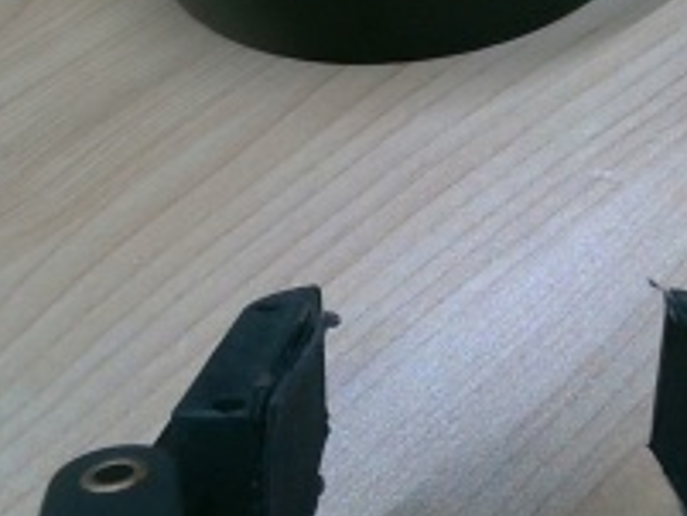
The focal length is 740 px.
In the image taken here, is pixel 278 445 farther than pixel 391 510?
No

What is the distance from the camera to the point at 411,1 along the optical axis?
0.175 metres

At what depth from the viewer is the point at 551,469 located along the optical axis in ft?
0.391

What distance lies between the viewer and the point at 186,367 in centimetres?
14.4

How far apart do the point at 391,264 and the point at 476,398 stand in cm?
3.5

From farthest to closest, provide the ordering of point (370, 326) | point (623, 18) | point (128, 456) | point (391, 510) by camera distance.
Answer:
point (623, 18) → point (370, 326) → point (391, 510) → point (128, 456)

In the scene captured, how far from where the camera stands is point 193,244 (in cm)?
16.3

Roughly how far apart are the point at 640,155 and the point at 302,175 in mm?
75

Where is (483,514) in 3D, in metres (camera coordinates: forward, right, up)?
(0.117, 0.023, -0.042)

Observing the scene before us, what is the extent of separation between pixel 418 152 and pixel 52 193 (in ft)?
0.278

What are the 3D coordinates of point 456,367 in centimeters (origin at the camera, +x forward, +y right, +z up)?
(13.4, 2.1, -2.0)

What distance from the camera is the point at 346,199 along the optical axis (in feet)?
0.536

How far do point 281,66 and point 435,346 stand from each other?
0.302 feet

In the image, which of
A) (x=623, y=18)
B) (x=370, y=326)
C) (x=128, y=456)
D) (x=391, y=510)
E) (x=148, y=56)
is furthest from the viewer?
(x=148, y=56)

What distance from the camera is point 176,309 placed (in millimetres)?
153

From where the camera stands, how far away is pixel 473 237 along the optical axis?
5.95 inches

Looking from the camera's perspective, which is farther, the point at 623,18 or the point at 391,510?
the point at 623,18

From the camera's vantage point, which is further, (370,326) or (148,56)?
(148,56)

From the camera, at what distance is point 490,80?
17.9 cm

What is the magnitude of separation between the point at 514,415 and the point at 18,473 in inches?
3.50

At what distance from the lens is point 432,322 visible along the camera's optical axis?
0.141m

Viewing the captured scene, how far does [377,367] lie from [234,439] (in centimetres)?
6.7

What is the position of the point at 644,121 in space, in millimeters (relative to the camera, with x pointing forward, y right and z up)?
(163, 68, 31)
